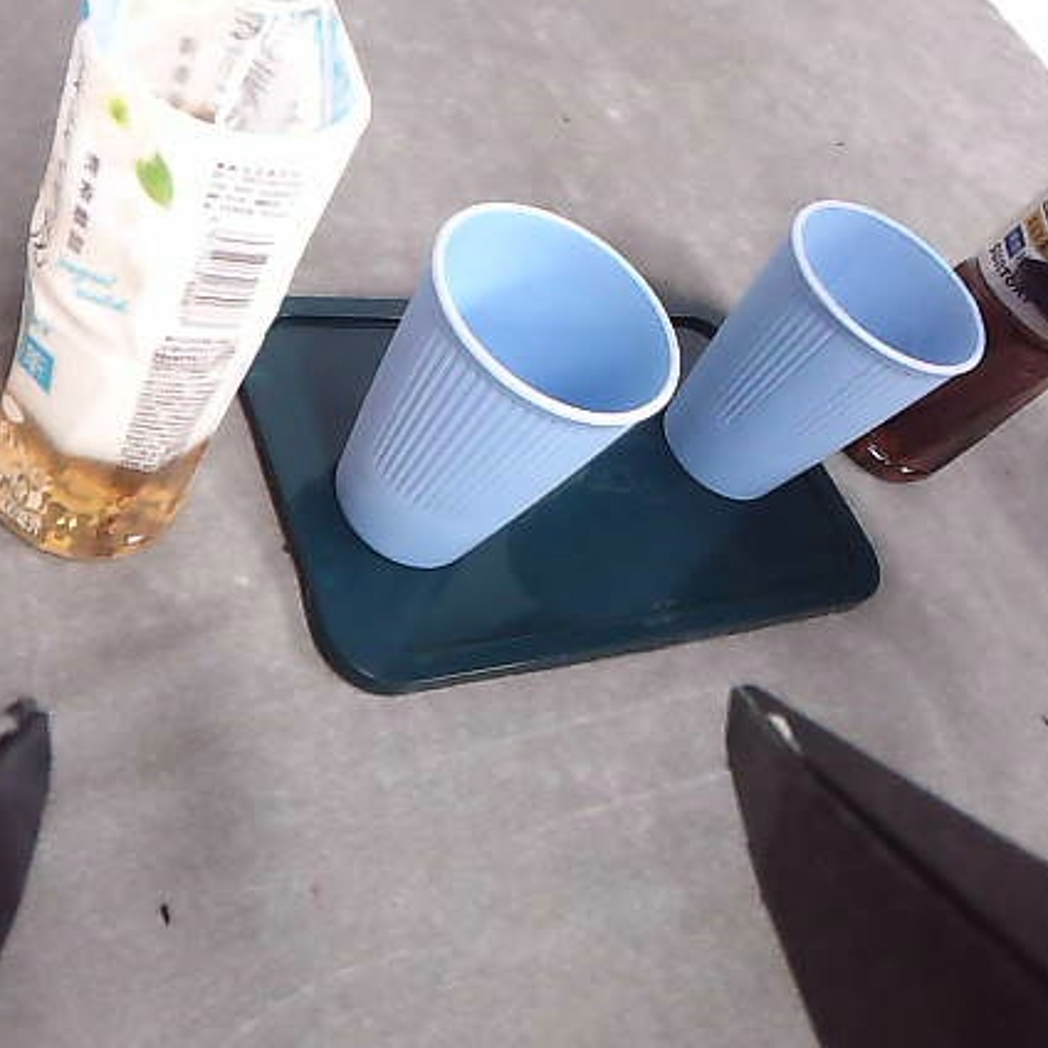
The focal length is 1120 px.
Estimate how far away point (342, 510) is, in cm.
40.7
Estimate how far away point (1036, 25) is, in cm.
106.8
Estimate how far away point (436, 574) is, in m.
0.408
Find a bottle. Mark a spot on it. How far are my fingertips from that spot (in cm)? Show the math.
Where the fingertips would meet: at (400, 725), depth ≈ 12.3 cm
Bottle: at (211, 122), depth ≈ 23.3 cm
Ahead = object depth − fingertip depth = 23.3 − 12.3 = 11.0 cm
Right of the fingertips ≈ -3.8 cm
Down from the fingertips ≈ -9.9 cm
Total distance = √(ahead² + right² + down²) = √(11.0² + (-3.8)² + (-9.9)²) = 15.3 cm
